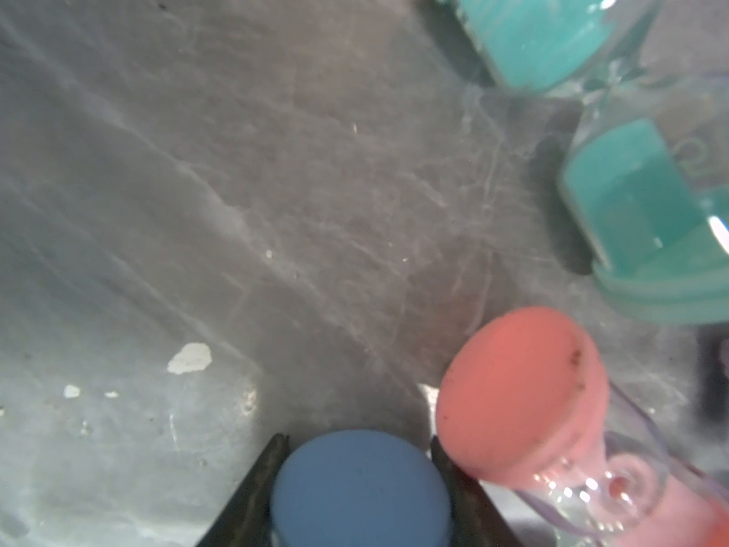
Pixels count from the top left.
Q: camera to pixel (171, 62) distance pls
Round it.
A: 0.08 metres from the camera.
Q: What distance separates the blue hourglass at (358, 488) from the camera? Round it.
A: 0.07 metres, roughly.
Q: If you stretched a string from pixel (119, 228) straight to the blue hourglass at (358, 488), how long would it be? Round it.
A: It comes to 0.09 metres.
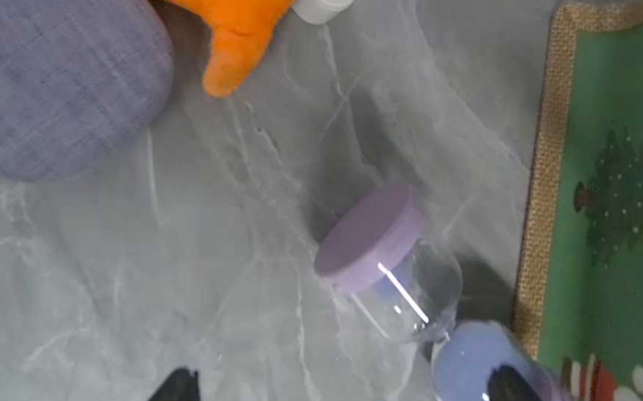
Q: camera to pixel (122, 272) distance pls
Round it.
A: 0.17 metres from the camera.
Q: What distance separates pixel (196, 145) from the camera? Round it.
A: 0.18 metres, roughly.
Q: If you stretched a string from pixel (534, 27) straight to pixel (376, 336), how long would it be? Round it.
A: It comes to 0.15 metres.
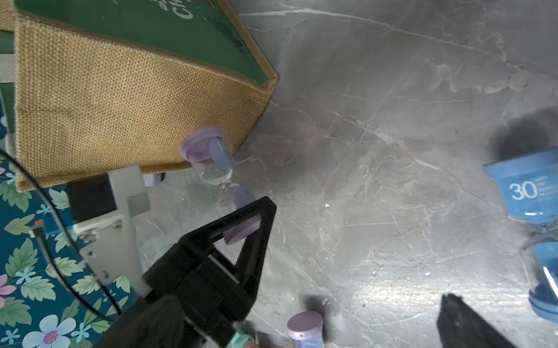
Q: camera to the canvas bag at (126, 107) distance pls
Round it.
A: 0.28 metres from the camera.
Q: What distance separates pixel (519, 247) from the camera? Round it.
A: 0.19 metres, roughly.
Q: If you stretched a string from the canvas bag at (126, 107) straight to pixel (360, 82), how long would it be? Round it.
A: It comes to 0.24 metres.
